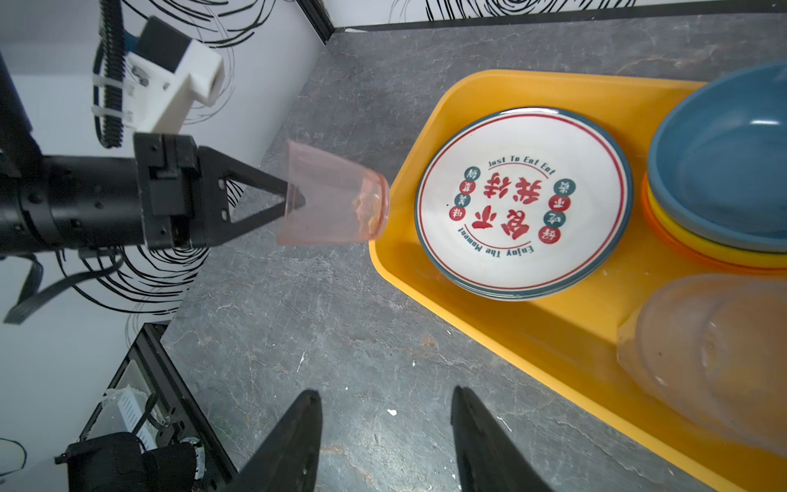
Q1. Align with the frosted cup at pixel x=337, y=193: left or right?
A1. left

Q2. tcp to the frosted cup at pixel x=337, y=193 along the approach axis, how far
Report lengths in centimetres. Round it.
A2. 14

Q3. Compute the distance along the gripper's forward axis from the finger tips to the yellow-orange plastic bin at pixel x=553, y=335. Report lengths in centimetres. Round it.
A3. 13

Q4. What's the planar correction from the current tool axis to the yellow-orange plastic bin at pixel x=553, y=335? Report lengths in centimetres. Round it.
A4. 16 right and 10 down

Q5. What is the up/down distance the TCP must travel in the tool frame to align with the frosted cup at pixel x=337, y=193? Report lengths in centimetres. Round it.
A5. 3 up

